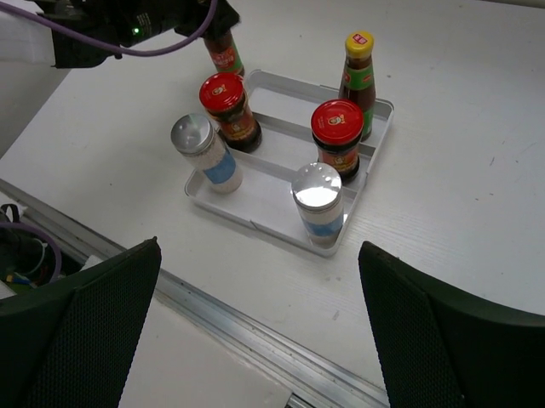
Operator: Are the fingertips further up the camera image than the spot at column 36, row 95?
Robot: no
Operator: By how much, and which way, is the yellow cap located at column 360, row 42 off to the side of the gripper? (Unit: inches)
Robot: right: 4 inches
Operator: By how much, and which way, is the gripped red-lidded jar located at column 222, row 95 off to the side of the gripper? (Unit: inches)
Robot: left: 3 inches
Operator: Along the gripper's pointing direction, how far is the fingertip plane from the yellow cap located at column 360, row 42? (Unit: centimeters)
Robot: about 32 centimeters
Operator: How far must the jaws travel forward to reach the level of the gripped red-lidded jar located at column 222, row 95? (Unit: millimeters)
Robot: about 342 millimeters
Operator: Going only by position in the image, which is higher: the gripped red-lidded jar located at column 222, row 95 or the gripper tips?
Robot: the gripped red-lidded jar located at column 222, row 95
